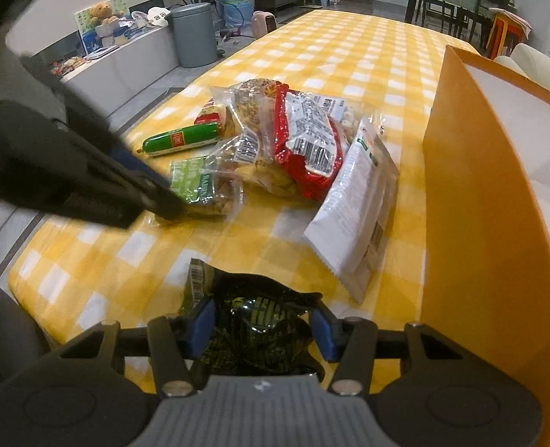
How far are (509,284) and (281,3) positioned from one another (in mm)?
3458

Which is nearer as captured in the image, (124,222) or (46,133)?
(46,133)

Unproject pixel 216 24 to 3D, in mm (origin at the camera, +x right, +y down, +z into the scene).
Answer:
(-501, -1788, 2103)

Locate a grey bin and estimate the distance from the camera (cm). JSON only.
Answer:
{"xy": [193, 34], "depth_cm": 137.5}

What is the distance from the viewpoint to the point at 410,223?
7.74 inches

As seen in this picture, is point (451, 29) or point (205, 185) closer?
point (205, 185)

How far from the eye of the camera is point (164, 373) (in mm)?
58

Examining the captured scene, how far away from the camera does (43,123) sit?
0.240ft

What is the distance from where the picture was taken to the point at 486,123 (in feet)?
0.38

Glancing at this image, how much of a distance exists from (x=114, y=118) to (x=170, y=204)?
1394mm

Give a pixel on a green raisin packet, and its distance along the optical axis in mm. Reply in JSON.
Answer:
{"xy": [197, 187], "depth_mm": 196}

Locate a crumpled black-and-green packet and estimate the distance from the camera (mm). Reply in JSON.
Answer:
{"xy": [257, 324], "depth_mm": 113}

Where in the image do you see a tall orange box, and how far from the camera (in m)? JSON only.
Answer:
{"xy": [479, 216], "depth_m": 0.115}

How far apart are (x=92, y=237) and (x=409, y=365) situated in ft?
0.75

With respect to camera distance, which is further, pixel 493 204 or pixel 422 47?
pixel 422 47

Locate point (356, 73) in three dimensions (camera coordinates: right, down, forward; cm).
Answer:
(12.1, -22.2, 37.4)

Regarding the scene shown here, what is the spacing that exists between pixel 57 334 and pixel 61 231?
98 millimetres

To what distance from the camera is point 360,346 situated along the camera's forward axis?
0.07m

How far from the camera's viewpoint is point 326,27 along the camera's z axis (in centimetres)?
58.7

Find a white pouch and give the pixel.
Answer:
[356,212]

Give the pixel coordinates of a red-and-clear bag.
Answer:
[304, 142]

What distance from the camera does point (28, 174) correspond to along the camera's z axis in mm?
61

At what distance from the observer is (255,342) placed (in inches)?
4.40
